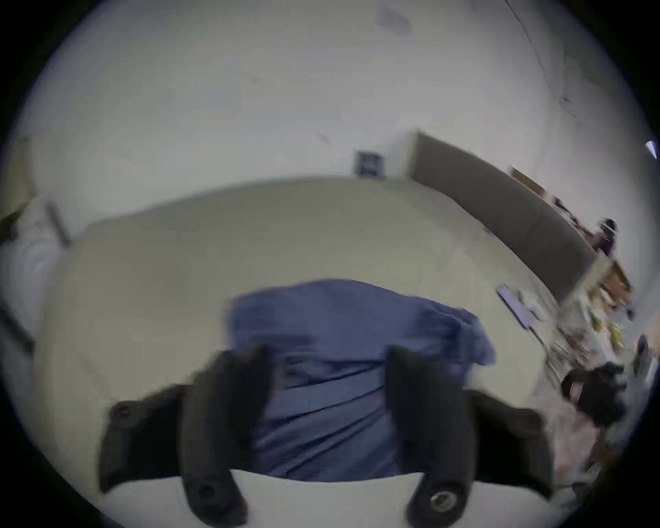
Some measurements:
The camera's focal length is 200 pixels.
pixel (244,272) depth estimate:
410 mm
farther from lens, pixel (321,391) or pixel (415,230):
Pixel (415,230)
closer to viewer pixel (319,275) vs pixel (256,211):
Pixel (319,275)
3D distance between pixel (192,133) and pixel (256,211):
501 mm
camera range to pixel (459,222):
712 mm
lens-to-pixel (192,133) distance:
558 mm
range pixel (459,222) to pixel (415,230):
281 mm
